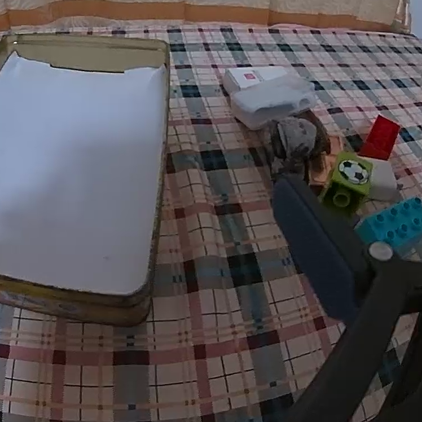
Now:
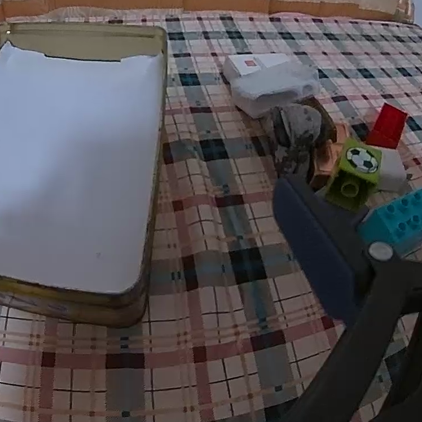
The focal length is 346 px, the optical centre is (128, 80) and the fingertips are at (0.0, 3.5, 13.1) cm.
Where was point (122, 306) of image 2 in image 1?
[129, 306]
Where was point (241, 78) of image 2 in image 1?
[241, 91]
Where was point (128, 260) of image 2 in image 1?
[133, 264]
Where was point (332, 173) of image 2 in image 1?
[325, 183]
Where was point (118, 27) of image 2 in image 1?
[122, 40]
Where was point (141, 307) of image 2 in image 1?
[146, 308]
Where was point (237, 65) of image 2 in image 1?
[236, 78]
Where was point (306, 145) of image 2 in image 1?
[301, 157]
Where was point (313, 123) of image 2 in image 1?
[309, 136]
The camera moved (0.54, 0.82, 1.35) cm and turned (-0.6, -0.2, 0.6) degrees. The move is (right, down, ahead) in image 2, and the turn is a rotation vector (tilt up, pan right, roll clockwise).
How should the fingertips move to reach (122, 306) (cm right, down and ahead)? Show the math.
In image 1: (129, 306)
Lens distortion: too large to triangulate
Estimated depth ≈ 13.7 cm
Right of the camera ≈ -0.3 cm
Down from the camera ≈ 10.6 cm
Offset = (right, down, depth) - fingertips = (-0.3, 10.6, 13.7) - (0.0, 3.5, 13.1) = (-0.3, 7.1, 0.6) cm
Between the fingers? no
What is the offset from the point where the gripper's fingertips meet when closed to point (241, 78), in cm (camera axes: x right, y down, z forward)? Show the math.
In image 1: (241, 91)
Lens distortion: small
Without the rotation = (241, 91) rotated by (0.6, 0.2, -0.6) degrees = (242, 86)
Disparity in y = 86 - 78 = 8 px, too small to triangulate
Estimated depth ≈ 32.9 cm
Right of the camera ≈ 11.2 cm
Down from the camera ≈ -0.2 cm
Offset = (right, down, depth) - fingertips = (11.2, -0.2, 32.9) - (0.0, 3.5, 13.1) = (11.2, -3.7, 19.8) cm
Between the fingers? no
